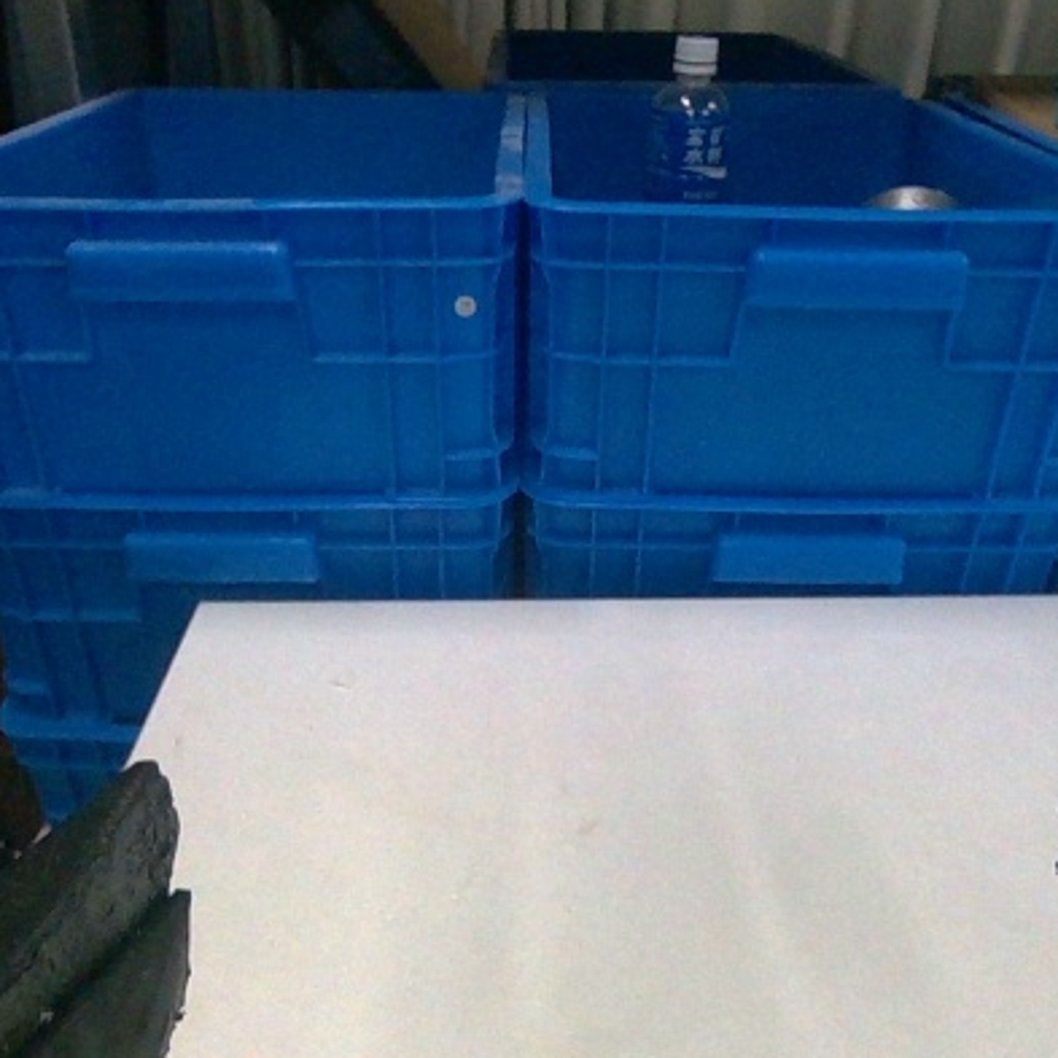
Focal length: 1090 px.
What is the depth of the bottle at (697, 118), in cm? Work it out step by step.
Real size ~ 5.5 cm
Edge pixels: (648, 117), (724, 120)
Apparent size = sqrt((724 - 648)**2 + (120 - 117)**2) = 76 px
Depth = focal length * real size / apparent size = 1090 * 5.5 / 76 = 78.9 cm
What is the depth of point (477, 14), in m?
1.848
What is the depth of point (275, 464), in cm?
56.6
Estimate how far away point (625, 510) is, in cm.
59.1
